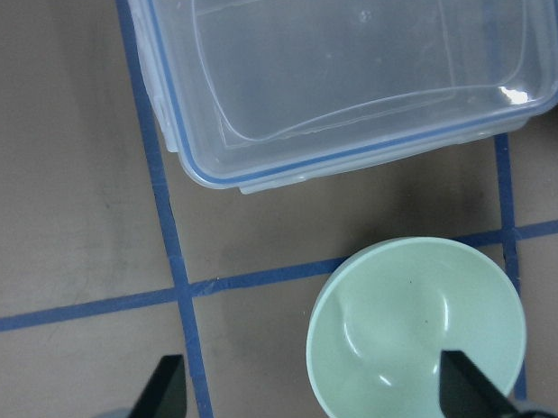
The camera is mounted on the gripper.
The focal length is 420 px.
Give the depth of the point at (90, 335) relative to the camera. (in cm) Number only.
24.4
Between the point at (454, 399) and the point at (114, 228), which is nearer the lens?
point at (454, 399)
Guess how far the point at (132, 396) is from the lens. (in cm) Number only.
24.9
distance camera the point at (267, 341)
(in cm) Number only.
25.0
